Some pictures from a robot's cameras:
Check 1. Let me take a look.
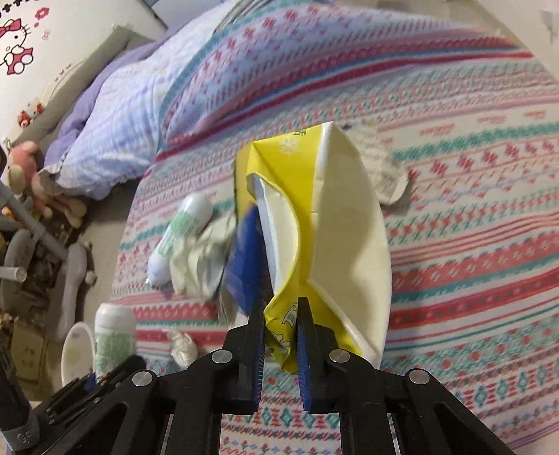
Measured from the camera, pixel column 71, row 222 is 116.8 cm away.
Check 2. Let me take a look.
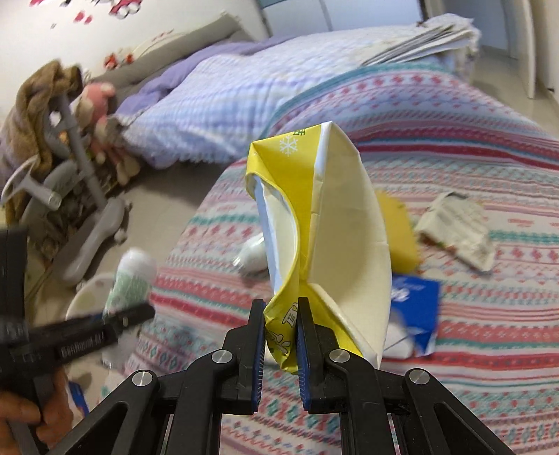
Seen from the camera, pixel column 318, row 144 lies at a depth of 12.6 cm.
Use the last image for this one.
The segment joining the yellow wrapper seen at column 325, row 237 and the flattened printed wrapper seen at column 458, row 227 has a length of 19.0 cm.
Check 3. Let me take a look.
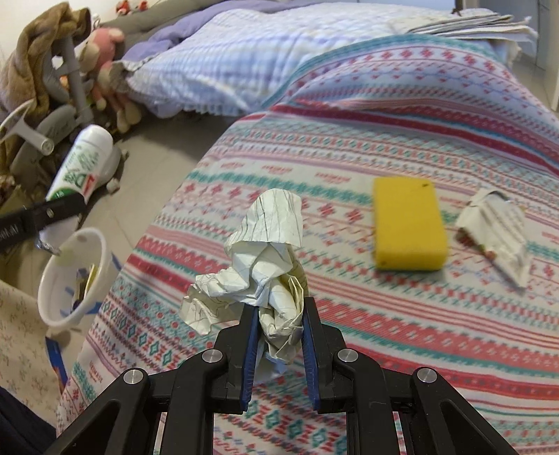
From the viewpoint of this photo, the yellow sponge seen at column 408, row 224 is 17.8 cm away.
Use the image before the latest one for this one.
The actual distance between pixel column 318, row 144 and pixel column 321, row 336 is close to 9.6 cm.
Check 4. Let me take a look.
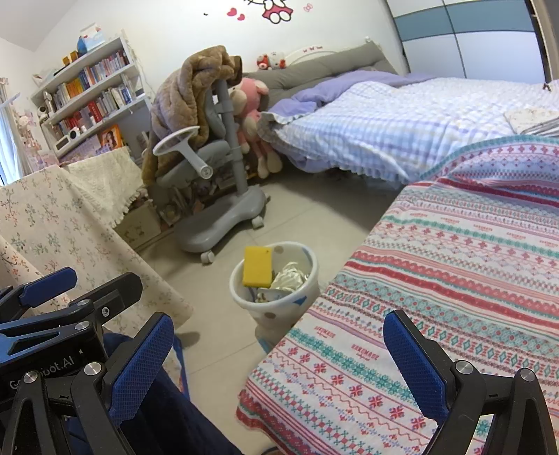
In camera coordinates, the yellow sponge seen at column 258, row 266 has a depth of 52.2 cm.
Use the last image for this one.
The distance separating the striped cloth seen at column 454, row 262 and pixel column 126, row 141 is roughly 184.1 cm.
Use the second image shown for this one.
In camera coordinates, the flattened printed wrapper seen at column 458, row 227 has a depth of 21.4 cm.
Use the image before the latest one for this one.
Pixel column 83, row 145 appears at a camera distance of 15.0 cm.
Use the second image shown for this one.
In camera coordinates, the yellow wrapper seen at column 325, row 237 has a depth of 12.4 cm.
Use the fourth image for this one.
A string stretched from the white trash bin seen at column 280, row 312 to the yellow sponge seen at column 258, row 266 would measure 12.1 cm.
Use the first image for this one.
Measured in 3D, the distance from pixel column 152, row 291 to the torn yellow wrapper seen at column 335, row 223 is 25.3 cm.
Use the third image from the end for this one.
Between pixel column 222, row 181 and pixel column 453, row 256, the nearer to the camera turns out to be pixel column 453, row 256.
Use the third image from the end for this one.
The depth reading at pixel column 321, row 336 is 8.7 cm.
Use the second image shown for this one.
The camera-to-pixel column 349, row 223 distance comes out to 13.3 cm.
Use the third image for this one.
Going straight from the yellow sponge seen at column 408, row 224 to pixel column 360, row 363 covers 14.3 cm.
